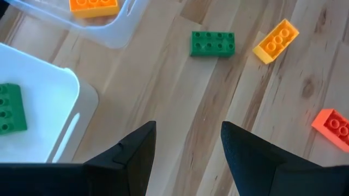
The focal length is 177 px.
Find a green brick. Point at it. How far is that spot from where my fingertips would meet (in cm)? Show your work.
Where the fingertips would meet: at (192, 130), depth ~ 11.0 cm
Green brick: at (11, 107), depth ~ 22.7 cm
Forward = object depth - fingertip depth = 22.7 - 11.0 = 11.7 cm
Right of the fingertips ~ -22.3 cm
Down from the fingertips ~ -0.8 cm
Total distance = sqrt(forward**2 + right**2 + down**2) = sqrt(11.7**2 + (-22.3)**2 + (-0.8)**2) = 25.2 cm
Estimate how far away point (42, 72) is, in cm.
25.1
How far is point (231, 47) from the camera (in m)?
0.253
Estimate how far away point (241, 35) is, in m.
0.279
